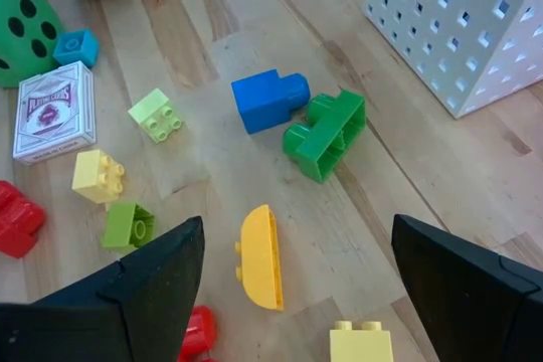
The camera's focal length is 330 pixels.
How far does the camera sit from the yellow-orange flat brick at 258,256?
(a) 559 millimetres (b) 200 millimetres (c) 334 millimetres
(b) 200 millimetres
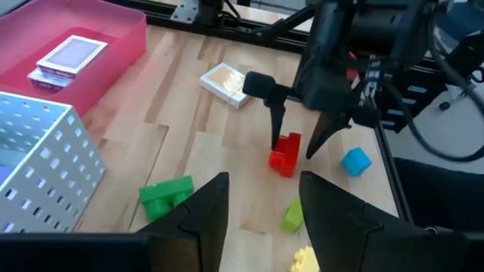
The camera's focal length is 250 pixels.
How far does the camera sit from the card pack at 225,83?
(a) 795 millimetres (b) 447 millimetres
(b) 447 millimetres
